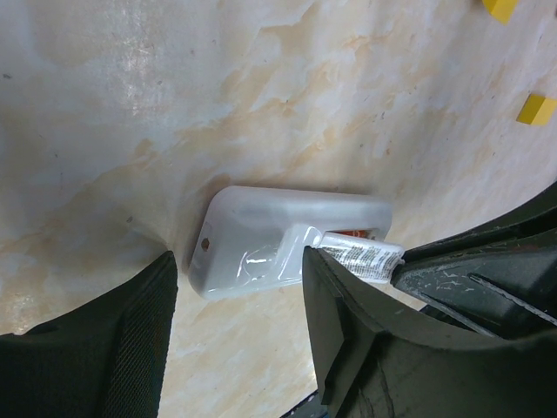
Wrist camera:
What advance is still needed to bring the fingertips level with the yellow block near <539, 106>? 201 mm
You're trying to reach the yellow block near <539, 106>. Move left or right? Right
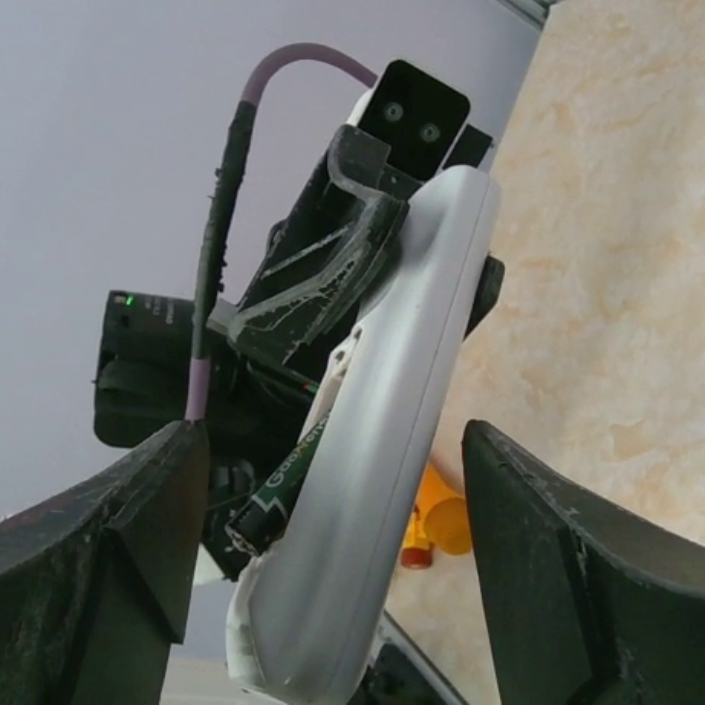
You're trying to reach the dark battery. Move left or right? Left
